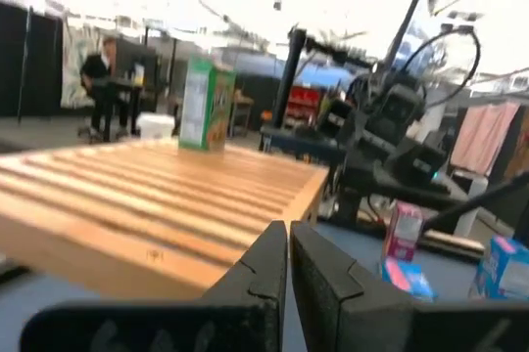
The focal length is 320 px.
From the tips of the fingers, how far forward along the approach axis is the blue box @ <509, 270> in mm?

247 mm

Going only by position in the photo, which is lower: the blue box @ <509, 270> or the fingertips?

the blue box @ <509, 270>

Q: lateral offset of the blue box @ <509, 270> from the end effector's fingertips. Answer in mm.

right: 314 mm

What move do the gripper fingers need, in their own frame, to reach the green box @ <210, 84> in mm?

left: 79 mm, then up: 29 mm, then forward: 358 mm

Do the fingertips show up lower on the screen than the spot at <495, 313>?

no

